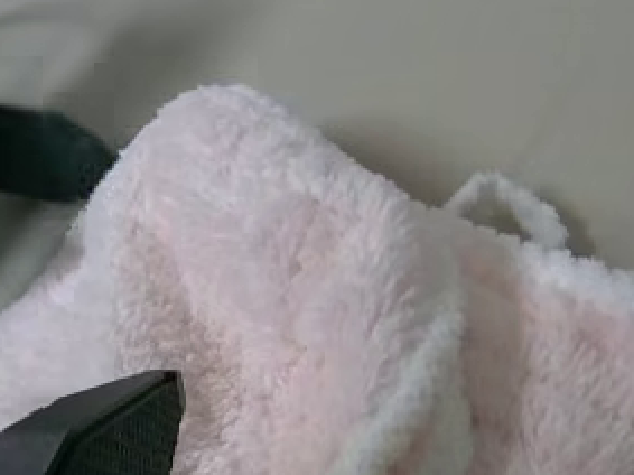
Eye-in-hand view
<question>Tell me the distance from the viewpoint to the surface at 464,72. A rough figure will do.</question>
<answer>The surface at 464,72 appears at a camera distance of 9 inches.</answer>
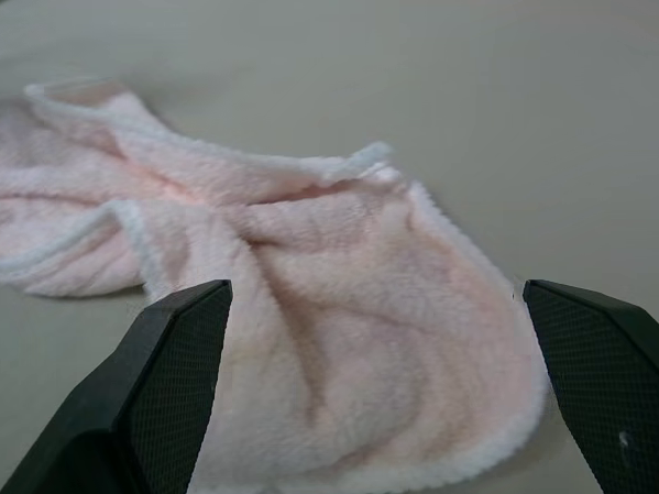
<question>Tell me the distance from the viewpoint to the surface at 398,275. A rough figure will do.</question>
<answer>The surface at 398,275 appears at a camera distance of 8 inches.</answer>
